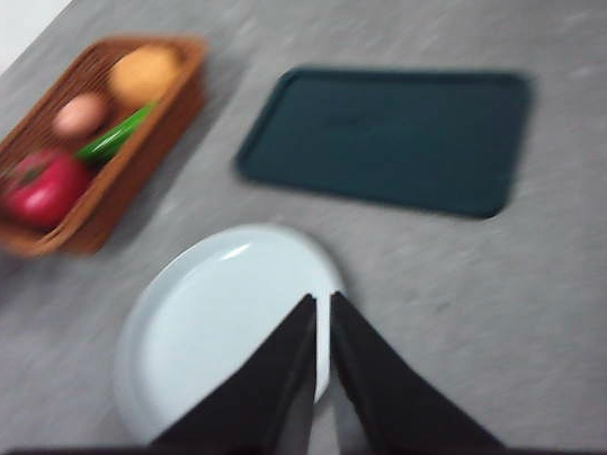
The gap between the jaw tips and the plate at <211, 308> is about 32.2 cm.
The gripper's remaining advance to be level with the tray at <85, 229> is 32.9 cm.
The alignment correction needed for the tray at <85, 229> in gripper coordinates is 22.2 cm left and 13.8 cm down.
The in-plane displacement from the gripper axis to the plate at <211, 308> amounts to 9.2 cm left and 17.5 cm down.
